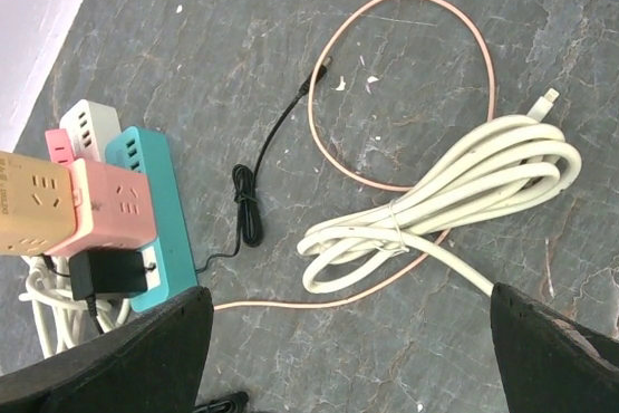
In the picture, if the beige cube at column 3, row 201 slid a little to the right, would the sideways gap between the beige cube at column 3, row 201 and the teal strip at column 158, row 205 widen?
no
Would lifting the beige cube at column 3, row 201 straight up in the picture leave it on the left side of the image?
yes
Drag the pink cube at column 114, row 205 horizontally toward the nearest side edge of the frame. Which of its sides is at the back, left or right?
right
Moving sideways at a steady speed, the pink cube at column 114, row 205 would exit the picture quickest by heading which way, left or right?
left
